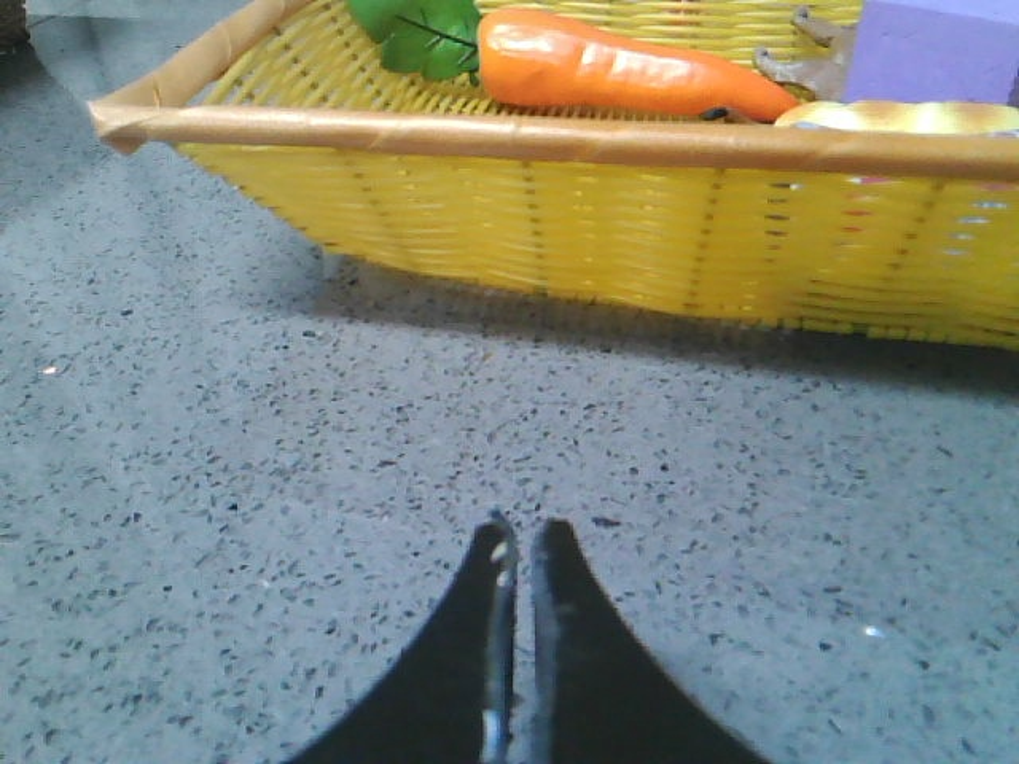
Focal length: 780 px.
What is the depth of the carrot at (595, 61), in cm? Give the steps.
Real span ≈ 11.9 cm
Endpoints: (479, 54), (756, 72)
Span in pixels = sqrt((756 - 479)^2 + (72 - 54)^2) = 278 px
Distance from the camera = focal length * real span / span in pixels = 780 * 11.9 / 278 = 33.4 cm
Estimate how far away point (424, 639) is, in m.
0.08
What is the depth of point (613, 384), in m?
0.22
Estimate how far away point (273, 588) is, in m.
0.17
